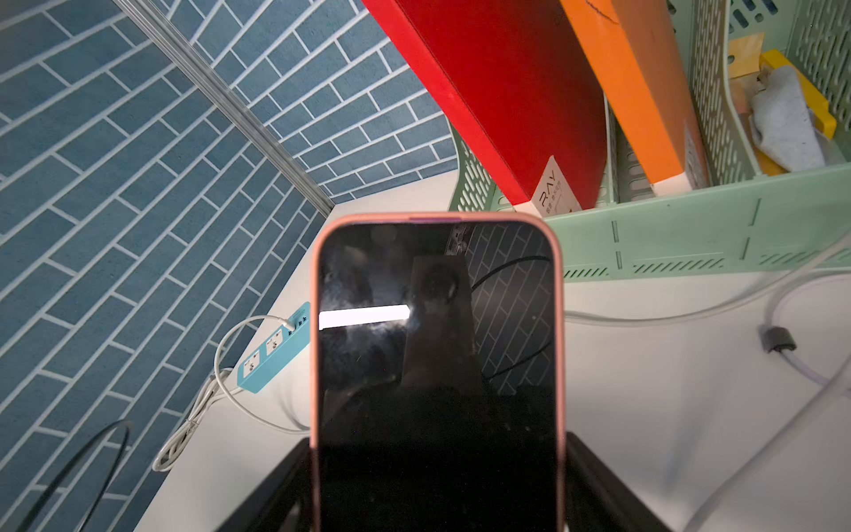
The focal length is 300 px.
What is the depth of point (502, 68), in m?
0.247
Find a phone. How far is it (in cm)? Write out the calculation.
Pixel: (439, 331)
Edges: (311, 372), (564, 372)
Apparent size = 564 − 311 = 253 px
Actual size ≈ 6.6 cm
Depth = focal length × actual size / apparent size = 300 × 6.6 / 253 = 7.8 cm
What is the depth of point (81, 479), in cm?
45.5
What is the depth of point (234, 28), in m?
0.514
